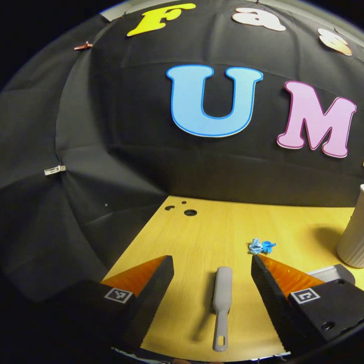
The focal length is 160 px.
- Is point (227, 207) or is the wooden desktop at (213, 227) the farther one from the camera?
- Point (227, 207) is deeper.
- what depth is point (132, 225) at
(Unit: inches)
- About 31.8 in.
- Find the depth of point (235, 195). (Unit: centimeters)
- I'd estimate 68.7 cm.
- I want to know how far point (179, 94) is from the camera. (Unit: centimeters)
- About 52.7 cm.
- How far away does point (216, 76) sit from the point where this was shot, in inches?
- Estimated at 18.3 in.
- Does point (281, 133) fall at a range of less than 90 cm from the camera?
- yes
